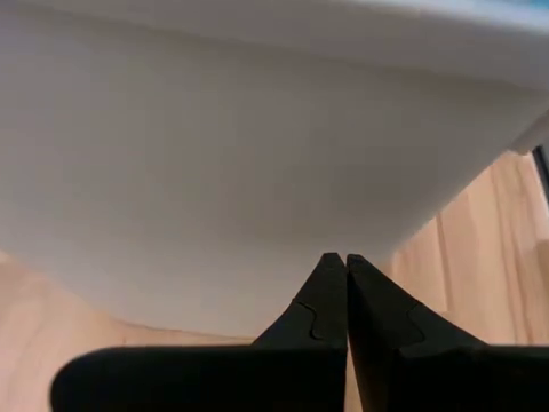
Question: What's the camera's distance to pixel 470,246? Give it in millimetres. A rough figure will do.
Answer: 357

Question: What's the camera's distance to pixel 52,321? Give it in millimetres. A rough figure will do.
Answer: 298

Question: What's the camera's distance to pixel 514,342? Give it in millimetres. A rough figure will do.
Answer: 309

